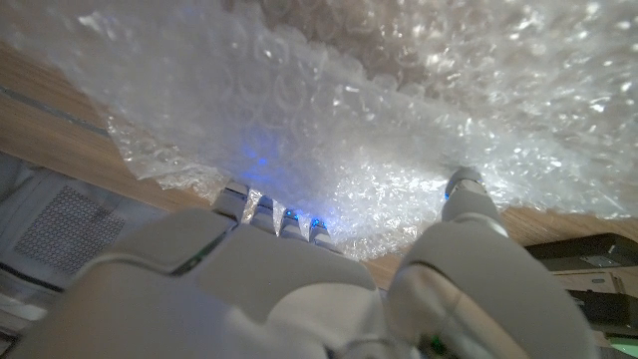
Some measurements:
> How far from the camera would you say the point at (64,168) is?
About 35 cm
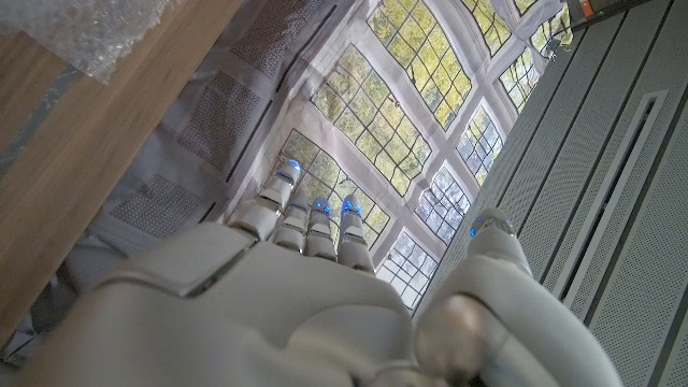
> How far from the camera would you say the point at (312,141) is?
About 51 cm
